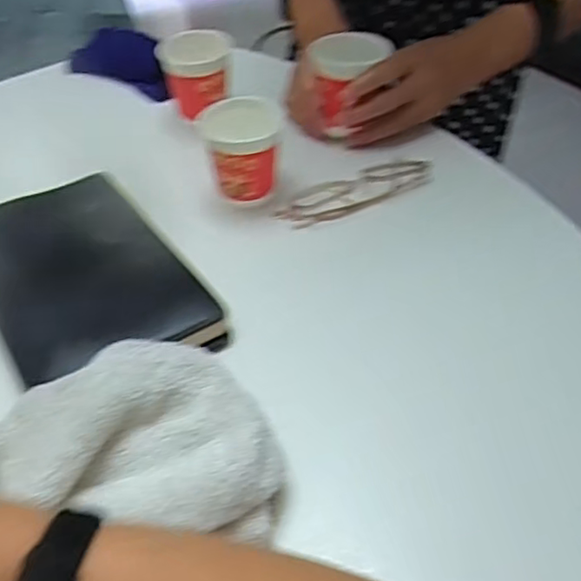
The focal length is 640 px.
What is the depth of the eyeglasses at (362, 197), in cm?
55.8
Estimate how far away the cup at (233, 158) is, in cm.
54.5
